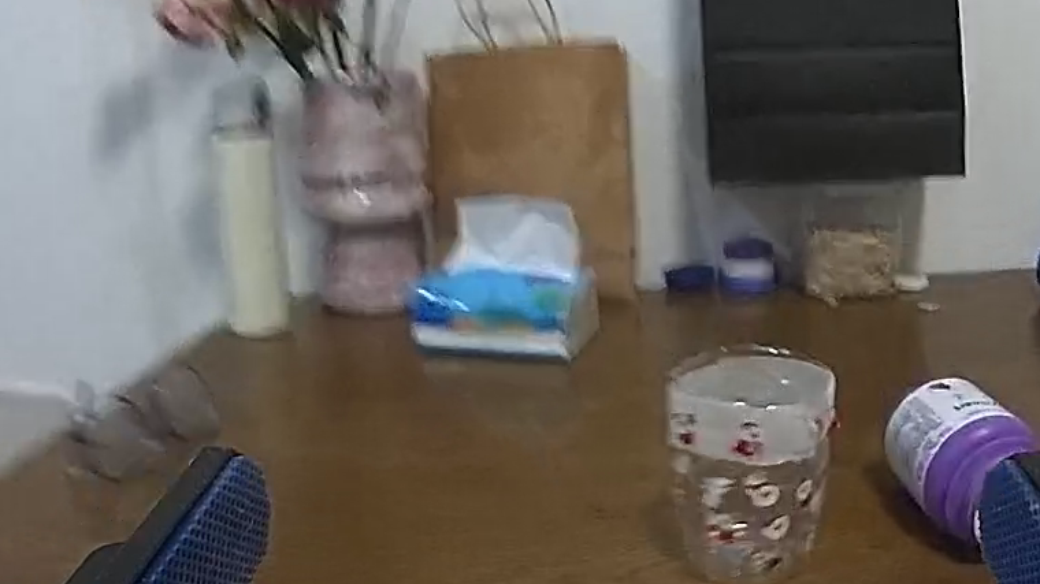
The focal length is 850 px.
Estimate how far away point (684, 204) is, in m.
0.92
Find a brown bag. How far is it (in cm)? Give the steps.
Location: (533, 127)
Opposite edges: (430, 139), (629, 130)
Size in pixels = √((629 − 430)² + (139 − 130)²) = 199 px
Physical size ≈ 20.8 cm
Depth = focal length × physical size / size in pixels = 850 × 20.8 / 199 = 88.8 cm
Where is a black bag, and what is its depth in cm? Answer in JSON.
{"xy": [829, 18], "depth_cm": 76.9}
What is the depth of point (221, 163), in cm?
72.0
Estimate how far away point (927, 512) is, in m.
0.37
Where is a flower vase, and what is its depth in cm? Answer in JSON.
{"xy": [361, 196], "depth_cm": 79.5}
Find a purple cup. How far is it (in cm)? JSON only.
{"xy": [950, 456], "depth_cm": 35.3}
